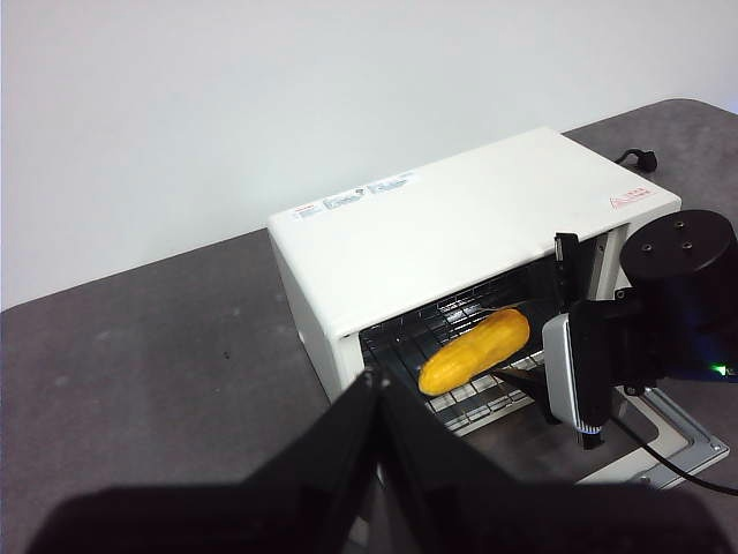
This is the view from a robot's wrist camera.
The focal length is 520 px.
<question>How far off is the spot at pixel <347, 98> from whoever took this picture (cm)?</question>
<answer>It's 82.0 cm away.</answer>
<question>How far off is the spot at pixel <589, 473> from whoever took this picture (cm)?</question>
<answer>It's 50.3 cm away.</answer>
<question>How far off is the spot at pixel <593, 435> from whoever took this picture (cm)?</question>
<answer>It's 34.7 cm away.</answer>
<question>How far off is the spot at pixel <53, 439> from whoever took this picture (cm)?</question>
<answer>It's 61.6 cm away.</answer>
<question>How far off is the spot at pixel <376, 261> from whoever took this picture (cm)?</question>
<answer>It's 46.8 cm away.</answer>
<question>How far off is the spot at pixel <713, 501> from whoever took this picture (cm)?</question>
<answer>It's 46.8 cm away.</answer>
